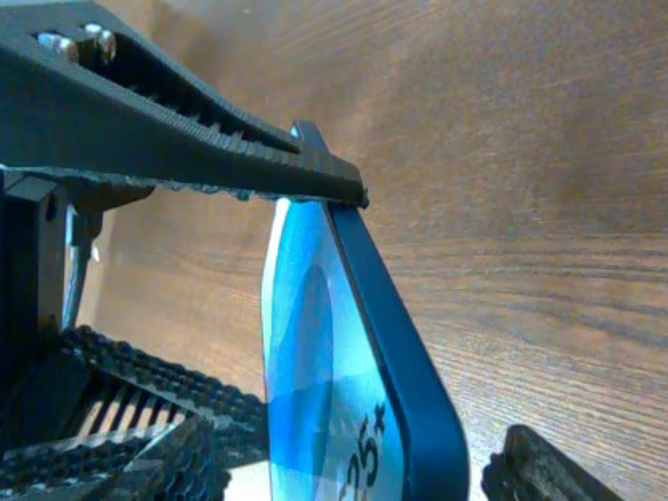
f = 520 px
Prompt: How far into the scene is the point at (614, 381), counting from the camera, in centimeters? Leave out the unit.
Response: 17.5

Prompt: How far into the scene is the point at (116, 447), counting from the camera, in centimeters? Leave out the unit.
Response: 13.7

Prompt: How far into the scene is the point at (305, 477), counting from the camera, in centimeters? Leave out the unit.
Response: 10.7

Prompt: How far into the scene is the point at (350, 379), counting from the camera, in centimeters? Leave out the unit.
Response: 8.1

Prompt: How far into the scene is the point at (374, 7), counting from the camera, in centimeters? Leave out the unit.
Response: 33.7

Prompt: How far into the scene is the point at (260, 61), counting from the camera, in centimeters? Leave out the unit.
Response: 47.2

